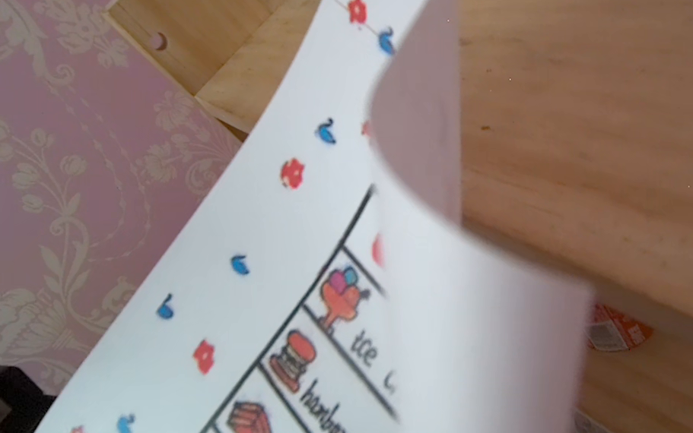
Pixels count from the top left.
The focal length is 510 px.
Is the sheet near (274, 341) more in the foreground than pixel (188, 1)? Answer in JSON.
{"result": true}
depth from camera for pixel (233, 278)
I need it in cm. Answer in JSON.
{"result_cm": 13.3}
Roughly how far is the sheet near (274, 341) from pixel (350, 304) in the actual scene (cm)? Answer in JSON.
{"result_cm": 2.0}
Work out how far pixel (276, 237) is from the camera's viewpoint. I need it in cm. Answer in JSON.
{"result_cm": 12.9}
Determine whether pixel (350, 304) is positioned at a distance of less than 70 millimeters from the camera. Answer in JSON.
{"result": false}
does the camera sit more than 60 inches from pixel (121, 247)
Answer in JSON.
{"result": false}
